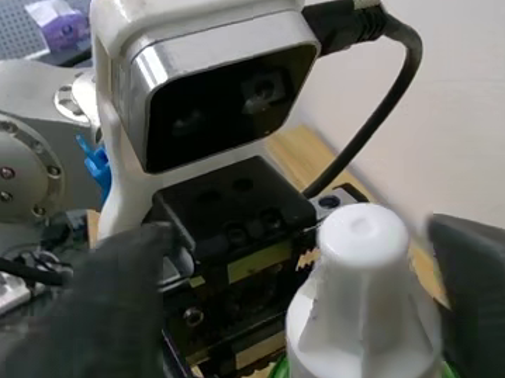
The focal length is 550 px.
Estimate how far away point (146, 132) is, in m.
0.124
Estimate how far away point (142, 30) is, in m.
0.113
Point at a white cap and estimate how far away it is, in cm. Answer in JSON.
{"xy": [363, 322], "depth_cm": 8.8}
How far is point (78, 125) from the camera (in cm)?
20.7
